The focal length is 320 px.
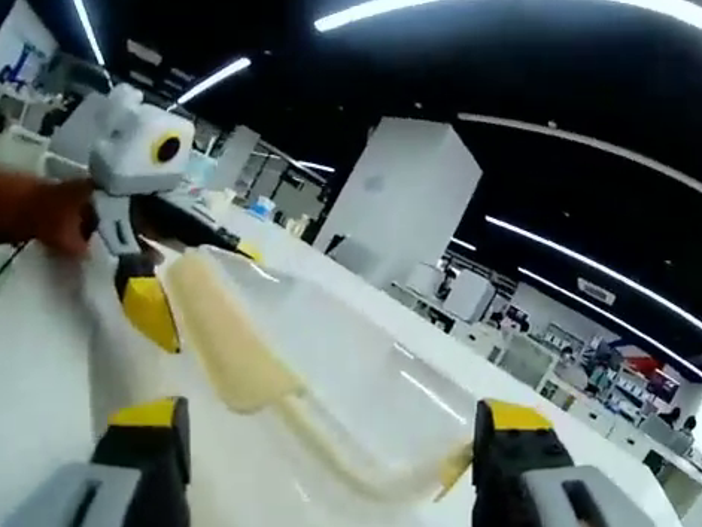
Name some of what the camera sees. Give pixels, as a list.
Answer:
- box (348, 355)
- long cream latch (230, 340)

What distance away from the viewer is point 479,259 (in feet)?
17.673

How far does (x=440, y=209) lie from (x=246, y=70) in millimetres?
3569

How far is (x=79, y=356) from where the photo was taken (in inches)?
5.04

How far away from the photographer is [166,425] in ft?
0.246

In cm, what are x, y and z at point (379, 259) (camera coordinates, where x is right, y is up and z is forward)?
(28.9, 3.8, 318.5)

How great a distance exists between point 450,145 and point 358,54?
1.415 metres

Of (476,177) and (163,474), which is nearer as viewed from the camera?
(163,474)

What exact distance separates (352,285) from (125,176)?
945 millimetres

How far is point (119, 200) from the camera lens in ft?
0.565

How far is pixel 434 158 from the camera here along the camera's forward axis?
312.2 cm

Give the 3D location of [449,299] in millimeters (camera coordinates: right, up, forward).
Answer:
(858, -313, 2628)

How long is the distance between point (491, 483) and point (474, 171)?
4.122 metres

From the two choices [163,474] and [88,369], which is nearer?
[163,474]

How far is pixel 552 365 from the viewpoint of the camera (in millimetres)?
1798

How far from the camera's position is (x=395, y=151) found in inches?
135.77

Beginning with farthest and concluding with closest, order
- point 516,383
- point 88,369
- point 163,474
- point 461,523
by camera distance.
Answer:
point 516,383, point 461,523, point 88,369, point 163,474

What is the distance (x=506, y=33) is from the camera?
5.306ft
